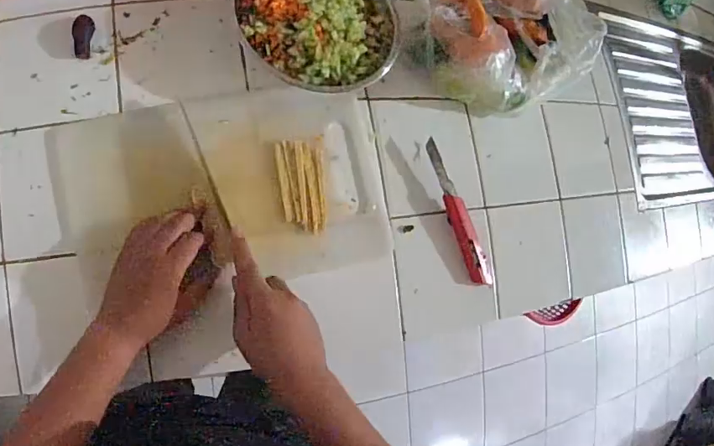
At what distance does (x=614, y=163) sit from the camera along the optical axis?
842 mm

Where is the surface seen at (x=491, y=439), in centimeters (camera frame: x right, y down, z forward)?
(53.0, 76.1, 172.4)

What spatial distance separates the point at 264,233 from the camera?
1.922 feet

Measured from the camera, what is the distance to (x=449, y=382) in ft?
5.366

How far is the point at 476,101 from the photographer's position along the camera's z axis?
68.3 cm

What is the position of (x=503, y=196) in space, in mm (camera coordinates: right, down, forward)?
(214, -39, 728)

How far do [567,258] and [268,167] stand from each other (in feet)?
1.596

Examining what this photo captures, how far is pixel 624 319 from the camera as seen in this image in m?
2.005

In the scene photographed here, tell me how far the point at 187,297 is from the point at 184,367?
79 mm

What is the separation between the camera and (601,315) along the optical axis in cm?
193.7

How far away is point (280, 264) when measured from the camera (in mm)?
600

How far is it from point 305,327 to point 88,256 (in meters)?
0.248

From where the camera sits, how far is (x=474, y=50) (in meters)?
0.619

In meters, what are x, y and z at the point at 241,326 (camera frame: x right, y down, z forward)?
(-0.115, 0.105, 0.504)

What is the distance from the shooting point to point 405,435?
5.211ft
